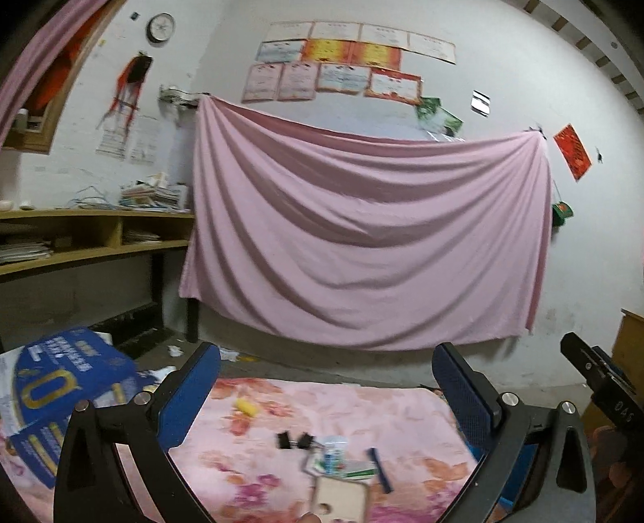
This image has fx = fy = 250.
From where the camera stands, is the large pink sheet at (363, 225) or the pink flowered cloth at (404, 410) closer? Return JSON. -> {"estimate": "pink flowered cloth"}
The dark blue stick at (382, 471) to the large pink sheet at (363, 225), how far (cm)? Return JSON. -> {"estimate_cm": 92.5}
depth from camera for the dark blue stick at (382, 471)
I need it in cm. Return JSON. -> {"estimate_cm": 19.5}
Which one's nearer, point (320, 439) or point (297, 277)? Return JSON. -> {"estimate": "point (320, 439)"}
